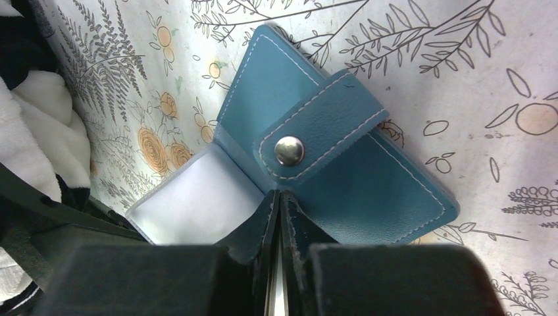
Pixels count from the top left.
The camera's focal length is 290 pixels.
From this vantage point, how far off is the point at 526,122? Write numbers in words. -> Eighty millimetres.
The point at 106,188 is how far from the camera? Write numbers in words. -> Three hundred forty-four millimetres.
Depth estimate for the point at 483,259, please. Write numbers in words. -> One hundred two millimetres.
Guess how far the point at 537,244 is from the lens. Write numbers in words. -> Ninety millimetres.
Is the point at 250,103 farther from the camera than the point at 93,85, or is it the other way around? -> The point at 93,85.
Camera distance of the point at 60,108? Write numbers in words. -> Two hundred fifty-eight millimetres.
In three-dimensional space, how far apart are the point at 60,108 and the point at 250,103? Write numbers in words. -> Two hundred twenty-seven millimetres.
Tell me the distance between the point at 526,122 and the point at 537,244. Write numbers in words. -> Forty-one millimetres.
